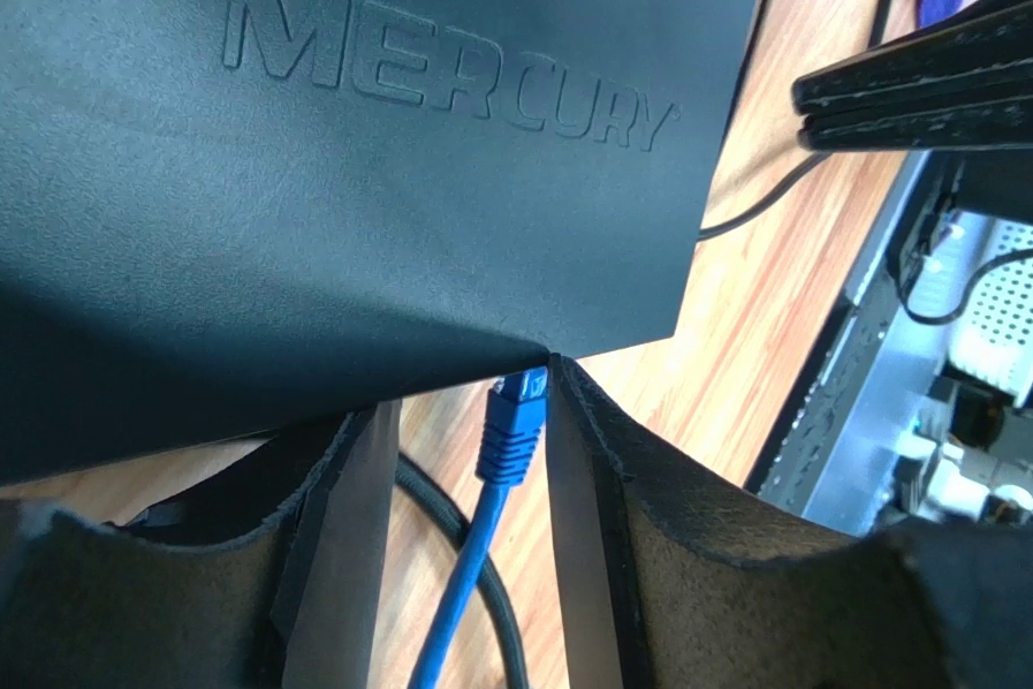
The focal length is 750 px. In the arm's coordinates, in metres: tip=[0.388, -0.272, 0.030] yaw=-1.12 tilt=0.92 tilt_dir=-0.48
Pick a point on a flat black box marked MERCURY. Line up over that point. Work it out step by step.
Flat black box marked MERCURY: pixel (298, 119)
Going straight down, the gripper lands at: (470, 376)
Gap right in the image ≈ -0.044 m
Gap up in the image ≈ 0.058 m
Image right, in the arm's axes = (cos(yaw), sin(yaw)) = (cos(-1.12), sin(-1.12)) = (0.436, -0.900)
Image up, in the arm's axes = (-sin(yaw), cos(yaw)) = (0.900, 0.436)
Move = gap right * image right + gap up * image up = -0.044 * (0.436, -0.900) + 0.058 * (0.900, 0.436) = (0.033, 0.065) m
Target = tip + move = (0.388, -0.272) + (0.033, 0.065) = (0.421, -0.207) m
Distance to move = sqrt(0.033^2 + 0.065^2) = 0.073 m
Lined up already (within 0.02 m)? 0.073 >= 0.02, so no
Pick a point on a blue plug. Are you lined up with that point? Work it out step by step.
Blue plug: pixel (515, 424)
Going straight down, the gripper lands at: (470, 376)
Gap right in the image ≈ 0.011 m
Gap up in the image ≈ -0.016 m
Image right, in the arm's axes = (cos(yaw), sin(yaw)) = (cos(-1.12), sin(-1.12)) = (0.436, -0.900)
Image up, in the arm's axes = (-sin(yaw), cos(yaw)) = (0.900, 0.436)
Move = gap right * image right + gap up * image up = 0.011 * (0.436, -0.900) + (-0.016) * (0.900, 0.436) = (-0.010, -0.017) m
Target = tip + move = (0.388, -0.272) + (-0.010, -0.017) = (0.378, -0.289) m
Distance to move = sqrt((-0.010)^2 + (-0.017)^2) = 0.01972 m
Lined up (within 0.02 m)? 0.01972 < 0.02, so yes
